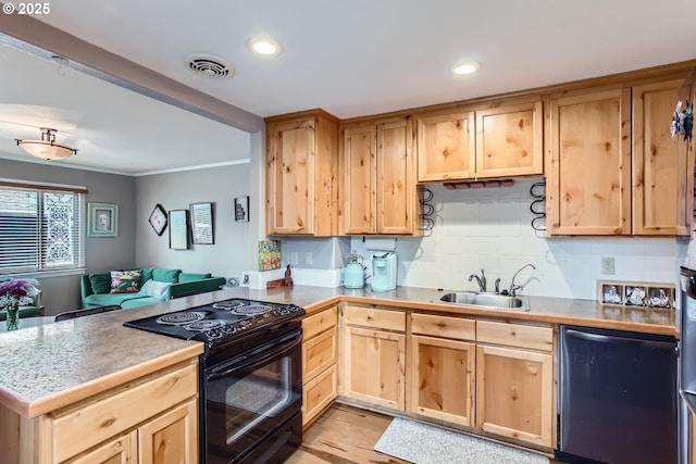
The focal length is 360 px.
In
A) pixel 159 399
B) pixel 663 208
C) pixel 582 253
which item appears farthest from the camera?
pixel 582 253

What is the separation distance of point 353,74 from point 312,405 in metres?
2.18

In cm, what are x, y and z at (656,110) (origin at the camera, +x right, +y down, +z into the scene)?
(180, -71, 208)

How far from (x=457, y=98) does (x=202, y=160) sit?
4047 mm

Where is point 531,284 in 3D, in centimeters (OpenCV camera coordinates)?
(136, 39, 263)

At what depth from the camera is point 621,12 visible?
1.53 m

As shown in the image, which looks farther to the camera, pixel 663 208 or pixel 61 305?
pixel 61 305

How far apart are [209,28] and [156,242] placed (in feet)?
17.8

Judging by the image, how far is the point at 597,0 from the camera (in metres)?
1.45

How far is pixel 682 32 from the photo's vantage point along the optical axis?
1.69 m

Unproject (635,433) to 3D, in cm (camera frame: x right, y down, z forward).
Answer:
(152, 107, 188)

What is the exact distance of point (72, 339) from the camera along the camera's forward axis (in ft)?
5.23

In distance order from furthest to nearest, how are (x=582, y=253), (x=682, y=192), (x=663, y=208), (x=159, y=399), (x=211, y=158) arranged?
1. (x=211, y=158)
2. (x=582, y=253)
3. (x=663, y=208)
4. (x=682, y=192)
5. (x=159, y=399)

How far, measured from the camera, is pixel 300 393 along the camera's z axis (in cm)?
226

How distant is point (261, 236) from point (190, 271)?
3404mm

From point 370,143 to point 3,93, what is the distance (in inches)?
110

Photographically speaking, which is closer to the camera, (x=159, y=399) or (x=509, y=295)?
(x=159, y=399)

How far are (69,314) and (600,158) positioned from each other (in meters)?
3.56

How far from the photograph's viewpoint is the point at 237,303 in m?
2.35

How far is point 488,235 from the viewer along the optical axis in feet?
9.10

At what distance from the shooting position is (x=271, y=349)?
77.2 inches

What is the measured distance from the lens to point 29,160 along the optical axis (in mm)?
5137
